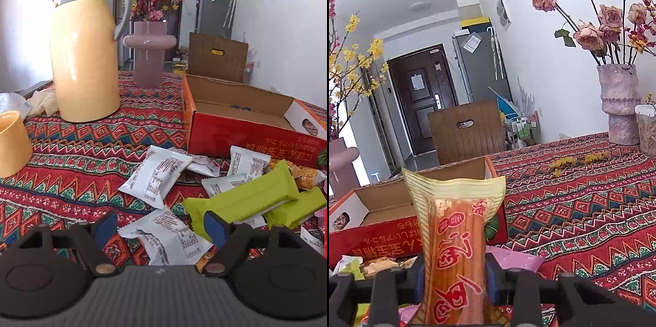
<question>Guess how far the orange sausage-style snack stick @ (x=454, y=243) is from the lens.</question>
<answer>roughly 11.4 centimeters</answer>
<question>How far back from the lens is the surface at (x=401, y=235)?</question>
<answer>roughly 30.5 centimeters</answer>
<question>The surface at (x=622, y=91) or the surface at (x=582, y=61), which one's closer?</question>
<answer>the surface at (x=622, y=91)</answer>
